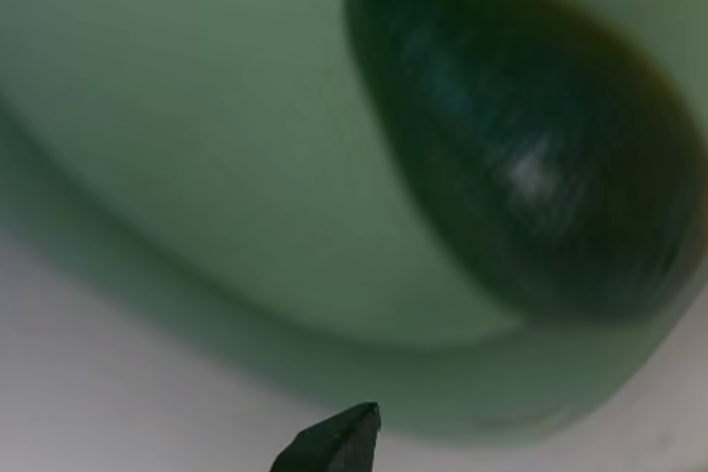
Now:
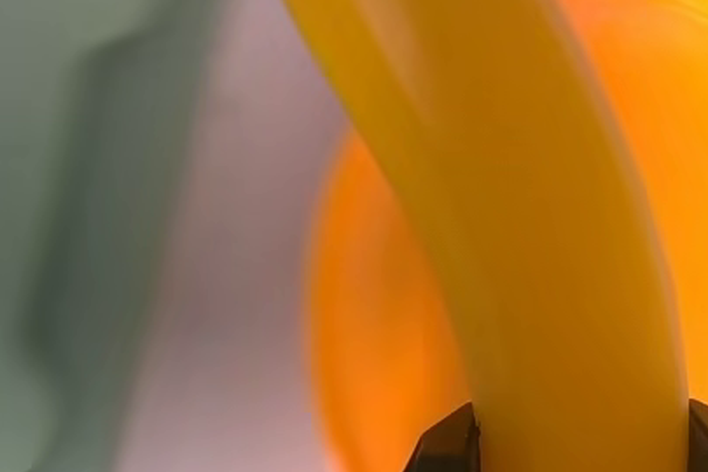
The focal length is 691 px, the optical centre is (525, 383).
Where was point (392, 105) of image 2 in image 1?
out of view
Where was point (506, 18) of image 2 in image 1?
out of view
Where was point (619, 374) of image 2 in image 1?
out of view
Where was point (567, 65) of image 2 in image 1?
out of view
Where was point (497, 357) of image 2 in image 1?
out of view
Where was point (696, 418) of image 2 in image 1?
on the gripper
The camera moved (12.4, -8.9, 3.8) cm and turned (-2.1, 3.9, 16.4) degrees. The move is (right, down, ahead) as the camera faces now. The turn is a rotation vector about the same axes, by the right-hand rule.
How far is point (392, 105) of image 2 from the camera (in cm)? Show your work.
Match in image 1: out of view, so can't triangulate
Estimated depth ≈ 10.1 cm
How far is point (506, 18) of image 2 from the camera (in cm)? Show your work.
Match in image 1: out of view, so can't triangulate
Estimated depth ≈ 9.7 cm
